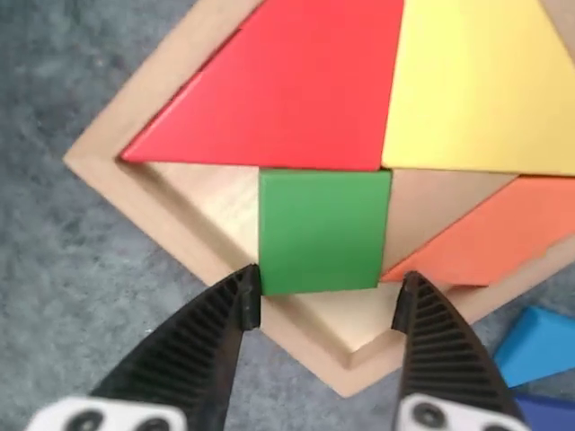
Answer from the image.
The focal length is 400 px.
How wide is the green square, for grasping purposes in centimeters? Return JSON. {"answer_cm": 3.7}
how far apart the yellow triangle near (485, 89) and the square wooden tray near (136, 193)
Use centimeters. Return JSON. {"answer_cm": 9.8}
Could you estimate how far the green square is from the camera in centimeters? Return JSON. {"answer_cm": 11.8}
Along the viewing direction, how far away is the red triangle near (296, 89) in centimeters? Return JSON. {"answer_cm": 10.3}
